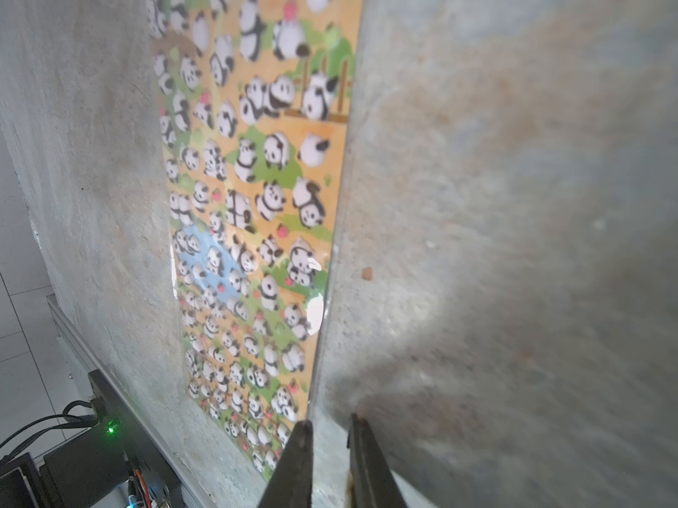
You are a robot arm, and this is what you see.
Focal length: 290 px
<question>How long would a straight line from the point at (172,324) to the panda sticker sheet near (251,211) be? [m] Leave out the unit.</question>
<answer>0.112</answer>
<question>Depth-wise, the point at (77,55) or the panda sticker sheet near (251,211): which comes first?</question>
<answer>panda sticker sheet near (251,211)</answer>
<question>How far does the camera sit from the point at (326,446)? [m] Leave out the unit.</question>
<answer>0.106</answer>
<question>what depth is the point at (172,324) at
[m] Leave out the unit.</question>
<answer>0.169</answer>
